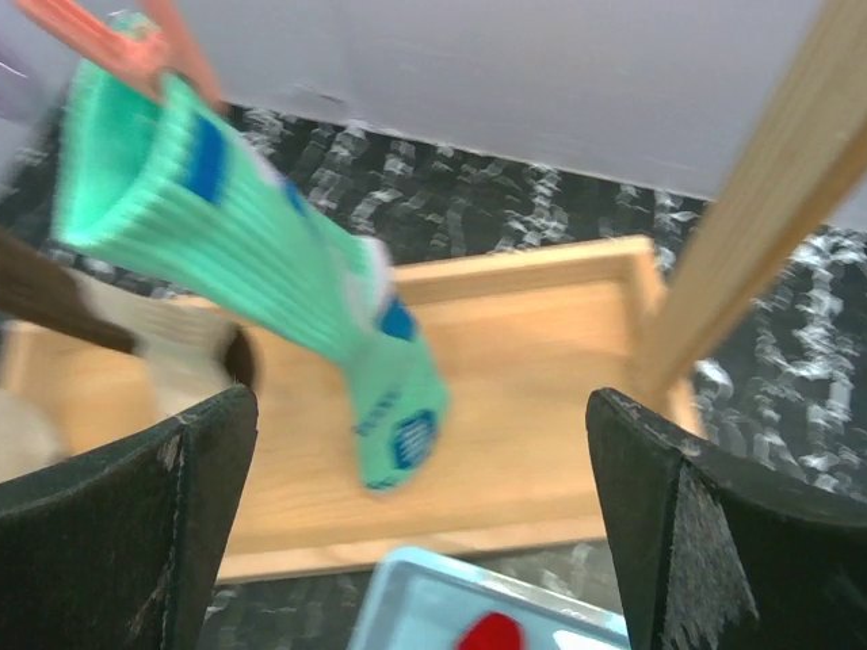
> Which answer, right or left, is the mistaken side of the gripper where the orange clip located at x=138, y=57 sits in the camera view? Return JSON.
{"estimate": "right"}
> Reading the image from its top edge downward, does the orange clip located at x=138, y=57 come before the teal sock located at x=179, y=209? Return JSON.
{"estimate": "yes"}
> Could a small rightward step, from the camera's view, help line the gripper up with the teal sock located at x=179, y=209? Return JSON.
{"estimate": "no"}
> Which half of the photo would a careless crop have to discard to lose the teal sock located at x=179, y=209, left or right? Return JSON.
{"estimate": "left"}
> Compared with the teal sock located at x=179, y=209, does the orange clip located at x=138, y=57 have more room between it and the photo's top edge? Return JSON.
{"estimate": "no"}
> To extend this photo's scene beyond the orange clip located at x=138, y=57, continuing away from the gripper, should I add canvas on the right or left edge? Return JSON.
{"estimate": "left"}
